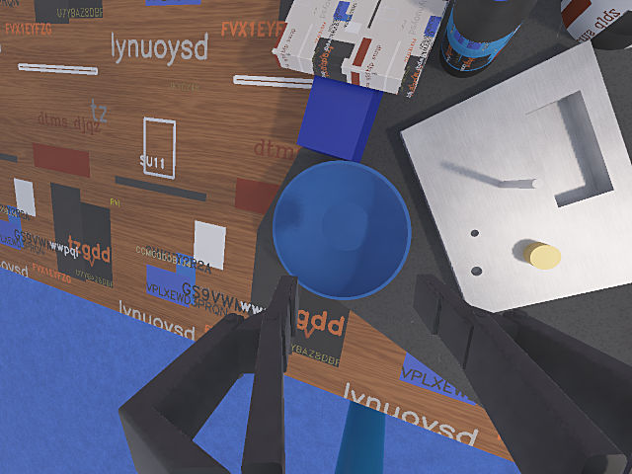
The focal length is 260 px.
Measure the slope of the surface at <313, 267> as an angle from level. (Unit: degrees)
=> 50
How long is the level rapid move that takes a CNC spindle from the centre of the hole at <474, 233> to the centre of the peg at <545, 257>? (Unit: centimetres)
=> 5.2
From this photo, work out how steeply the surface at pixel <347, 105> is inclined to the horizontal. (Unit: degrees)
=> 0
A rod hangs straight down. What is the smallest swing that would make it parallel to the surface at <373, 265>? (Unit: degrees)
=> 43
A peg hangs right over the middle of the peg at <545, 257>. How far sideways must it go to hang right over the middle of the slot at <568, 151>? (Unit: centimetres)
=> 8.6
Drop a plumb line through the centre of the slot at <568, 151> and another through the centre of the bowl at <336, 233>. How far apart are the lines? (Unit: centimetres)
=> 19.6
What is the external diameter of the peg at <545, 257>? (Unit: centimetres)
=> 2.1
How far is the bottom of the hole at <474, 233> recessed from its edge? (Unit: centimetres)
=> 0.9
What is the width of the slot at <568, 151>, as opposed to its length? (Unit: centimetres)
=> 3.7
